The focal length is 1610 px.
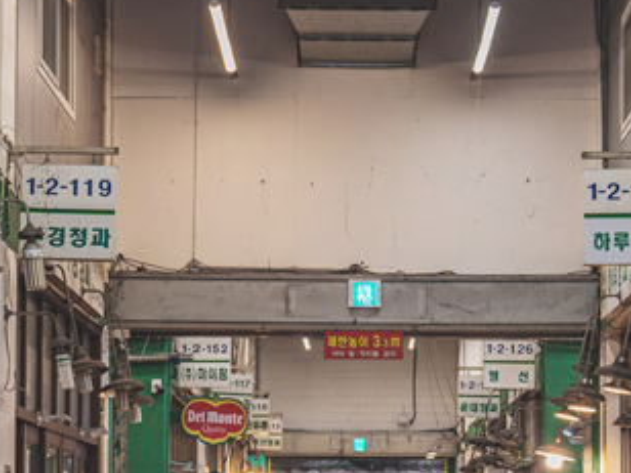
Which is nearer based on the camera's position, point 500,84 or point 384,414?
point 500,84

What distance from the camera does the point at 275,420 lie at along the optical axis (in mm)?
27745

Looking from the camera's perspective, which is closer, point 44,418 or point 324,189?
point 44,418

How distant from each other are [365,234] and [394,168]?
0.72 meters

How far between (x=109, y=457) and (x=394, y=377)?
12.7 metres

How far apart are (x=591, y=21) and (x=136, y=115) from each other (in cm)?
466

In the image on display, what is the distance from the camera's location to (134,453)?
61.9 ft

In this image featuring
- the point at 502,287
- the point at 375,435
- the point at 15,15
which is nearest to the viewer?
the point at 15,15

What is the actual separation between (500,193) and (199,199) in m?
3.00

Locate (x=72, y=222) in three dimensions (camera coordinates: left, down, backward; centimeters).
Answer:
(165, -9, -1109)

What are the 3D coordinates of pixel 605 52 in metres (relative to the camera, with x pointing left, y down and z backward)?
(-2.88, -1.83, -16.09)

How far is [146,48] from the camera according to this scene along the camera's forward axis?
53.3 feet

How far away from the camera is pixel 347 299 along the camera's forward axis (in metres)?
15.8

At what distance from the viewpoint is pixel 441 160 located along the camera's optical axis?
16176mm

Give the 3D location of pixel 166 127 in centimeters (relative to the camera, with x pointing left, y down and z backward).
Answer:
(147, -107, -1621)

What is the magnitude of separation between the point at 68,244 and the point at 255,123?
5.31 meters

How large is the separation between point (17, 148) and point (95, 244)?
2.91ft

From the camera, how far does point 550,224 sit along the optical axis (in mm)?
16040

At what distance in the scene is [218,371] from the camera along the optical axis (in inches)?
790

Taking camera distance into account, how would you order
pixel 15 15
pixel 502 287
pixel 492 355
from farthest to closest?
pixel 492 355 → pixel 502 287 → pixel 15 15

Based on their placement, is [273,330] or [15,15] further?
[273,330]

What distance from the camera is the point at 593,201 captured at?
10704mm

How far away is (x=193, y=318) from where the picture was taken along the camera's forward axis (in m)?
15.8
